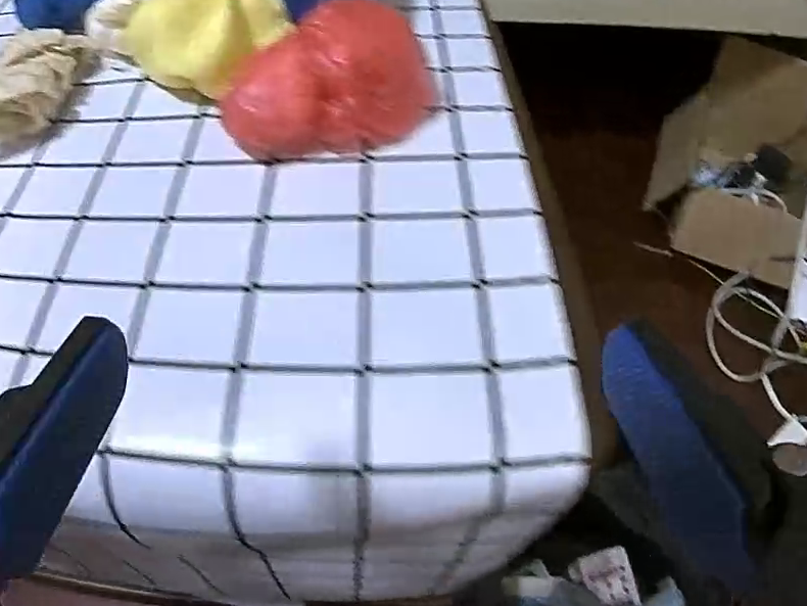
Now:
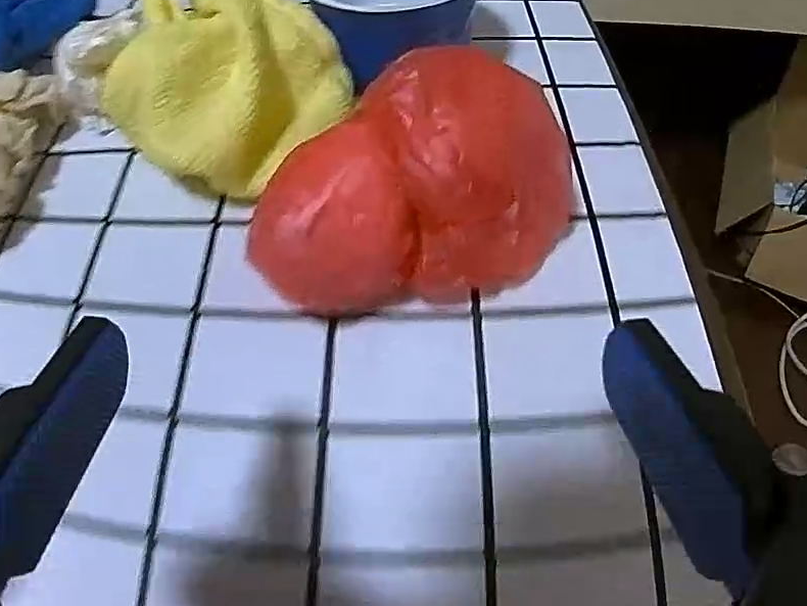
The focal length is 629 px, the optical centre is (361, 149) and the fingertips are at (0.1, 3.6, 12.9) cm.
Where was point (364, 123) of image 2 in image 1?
[293, 38]
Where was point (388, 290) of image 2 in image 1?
[303, 135]
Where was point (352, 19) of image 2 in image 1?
out of view
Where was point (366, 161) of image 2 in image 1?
[292, 58]
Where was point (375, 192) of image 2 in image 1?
[297, 75]
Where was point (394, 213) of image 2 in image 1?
[308, 87]
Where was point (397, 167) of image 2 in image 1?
[311, 60]
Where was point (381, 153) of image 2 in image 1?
[301, 53]
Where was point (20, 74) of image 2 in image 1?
[60, 31]
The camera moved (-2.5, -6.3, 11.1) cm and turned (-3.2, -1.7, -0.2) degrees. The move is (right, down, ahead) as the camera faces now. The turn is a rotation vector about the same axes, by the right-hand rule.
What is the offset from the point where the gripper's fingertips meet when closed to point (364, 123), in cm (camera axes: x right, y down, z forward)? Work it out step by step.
In image 1: (293, 38)
Lens distortion: small
Without the rotation = (293, 38) rotated by (3.2, 1.7, 0.2) degrees = (312, 2)
Parallax in y = 2 - 123 = -121 px
Pixels from centre = 2 - 149 = -147 px
Depth = (focal length × move down - pixels from centre × move ahead) / parallax = (629 × (-6.3) - (-147) × 11.1) / (-121) = (-3962.7 - (-1631.7)) / (-121) = -2331 / (-121) = 19.3 cm
Right of the camera = (x - centre x) × depth / focal length = (364 - 361) × 19.3 / 629 = 0.1 cm
Down from the camera = (y - centre y) × depth / focal length = (123 - 149) × 19.3 / 629 = -0.8 cm
Offset = (right, down, depth) - fingertips = (0.1, -0.8, 19.3) - (0.1, 3.6, 12.9) = (0.0, -4.4, 6.4) cm
Between the fingers? no
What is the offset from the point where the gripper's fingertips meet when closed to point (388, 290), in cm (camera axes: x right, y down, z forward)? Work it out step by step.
In image 1: (303, 135)
Lens distortion: small
Without the rotation = (303, 135) rotated by (3.2, 1.7, 0.2) degrees = (322, 100)
Parallax in y = 100 - 290 = -190 px
Pixels from centre = 100 - 149 = -49 px
Depth = (focal length × move down - pixels from centre × move ahead) / parallax = (629 × (-6.3) - (-49) × 11.1) / (-190) = (-3962.7 - (-543.9)) / (-190) = -3418.8 / (-190) = 18.0 cm
Right of the camera = (x - centre x) × depth / focal length = (388 - 361) × 18.0 / 629 = 0.8 cm
Down from the camera = (y - centre y) × depth / focal length = (290 - 149) × 18.0 / 629 = 4.0 cm
Offset = (right, down, depth) - fingertips = (0.8, 4.0, 18.0) - (0.1, 3.6, 12.9) = (0.7, 0.4, 5.1) cm
Between the fingers? no
